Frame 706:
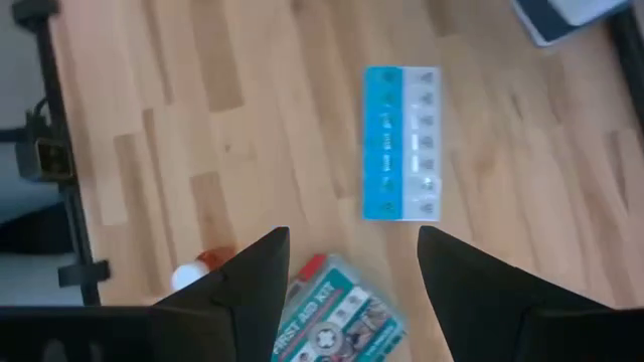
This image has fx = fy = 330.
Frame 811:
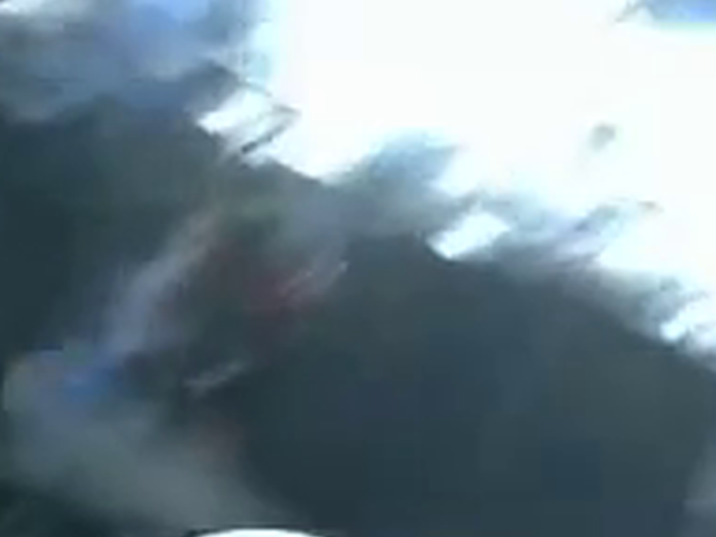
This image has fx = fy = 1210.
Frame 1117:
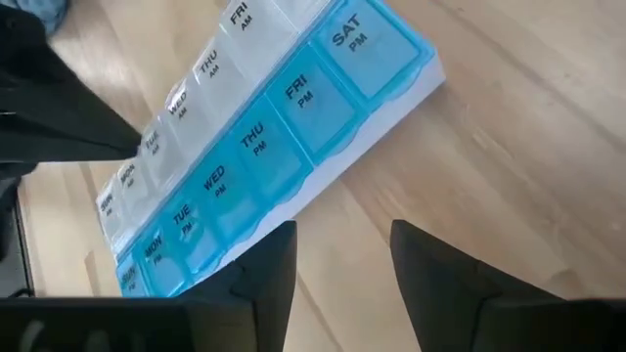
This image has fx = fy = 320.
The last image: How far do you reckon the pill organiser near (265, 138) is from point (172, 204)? 2.3 inches
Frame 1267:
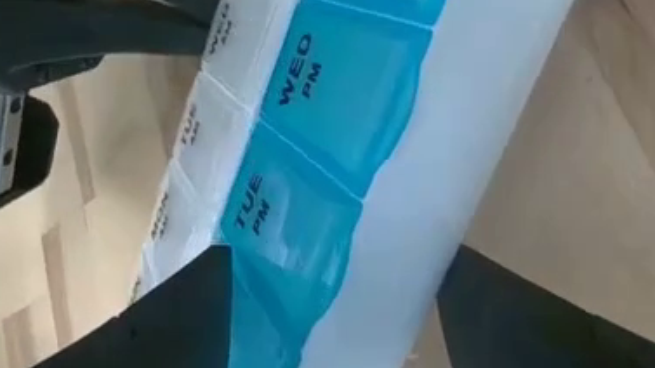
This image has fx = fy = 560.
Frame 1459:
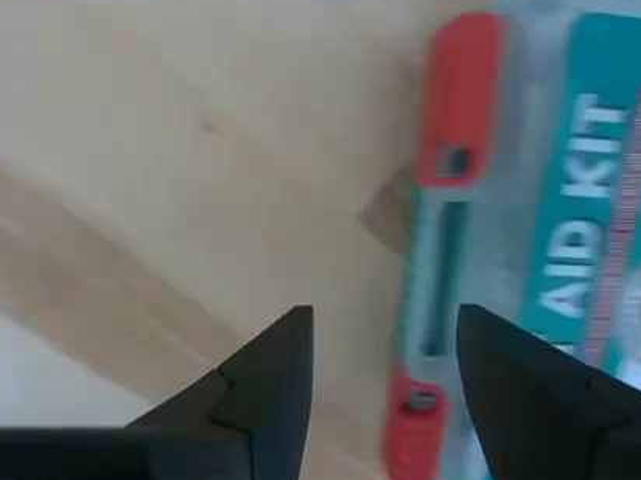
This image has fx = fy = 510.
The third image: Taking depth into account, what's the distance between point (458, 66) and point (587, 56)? 1.5 inches
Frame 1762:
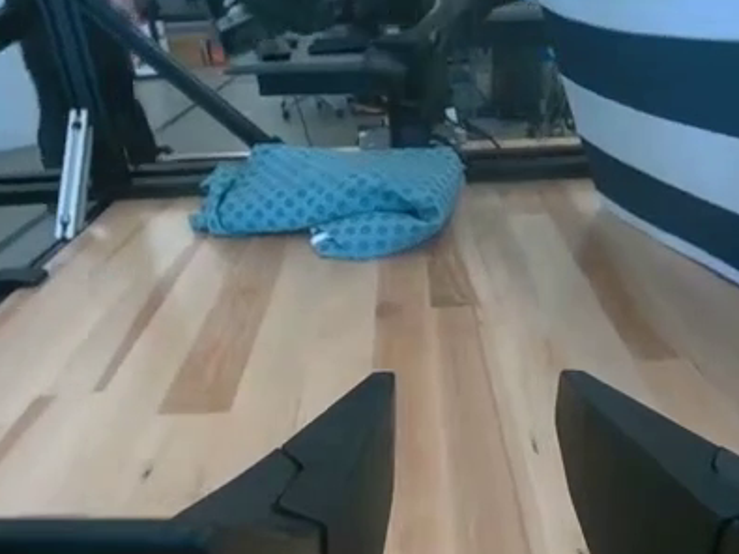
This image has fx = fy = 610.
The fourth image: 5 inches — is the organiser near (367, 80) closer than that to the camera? Yes
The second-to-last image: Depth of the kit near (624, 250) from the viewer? 4.4 inches
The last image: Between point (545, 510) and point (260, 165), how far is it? 19.0 inches
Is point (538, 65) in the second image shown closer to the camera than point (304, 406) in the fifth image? No
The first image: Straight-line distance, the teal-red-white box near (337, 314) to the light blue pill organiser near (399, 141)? 8.2 inches
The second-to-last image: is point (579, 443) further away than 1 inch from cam Yes
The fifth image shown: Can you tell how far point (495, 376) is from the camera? 3.3 inches
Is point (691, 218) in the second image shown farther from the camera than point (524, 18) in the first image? Yes
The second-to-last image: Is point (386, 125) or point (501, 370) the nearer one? Point (501, 370)
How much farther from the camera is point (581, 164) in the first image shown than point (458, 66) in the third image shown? 11.7 inches
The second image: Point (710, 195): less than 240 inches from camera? Yes
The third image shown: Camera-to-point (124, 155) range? 4.5 inches
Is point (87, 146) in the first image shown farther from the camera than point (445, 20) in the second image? No
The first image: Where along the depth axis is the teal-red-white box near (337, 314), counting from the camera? 14.1 inches
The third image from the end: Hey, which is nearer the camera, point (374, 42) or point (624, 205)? Point (374, 42)
